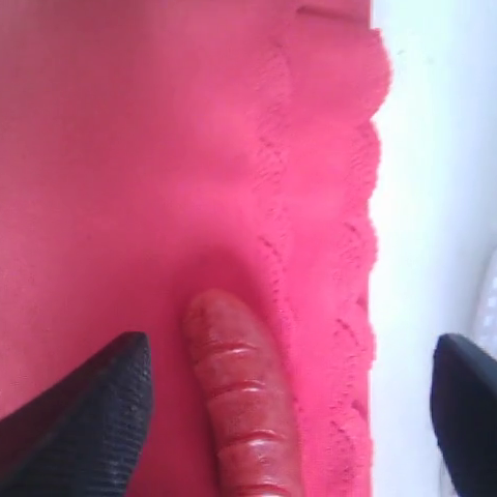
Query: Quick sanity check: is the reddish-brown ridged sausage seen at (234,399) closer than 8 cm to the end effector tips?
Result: Yes.
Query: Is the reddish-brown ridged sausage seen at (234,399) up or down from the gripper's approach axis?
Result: Down.
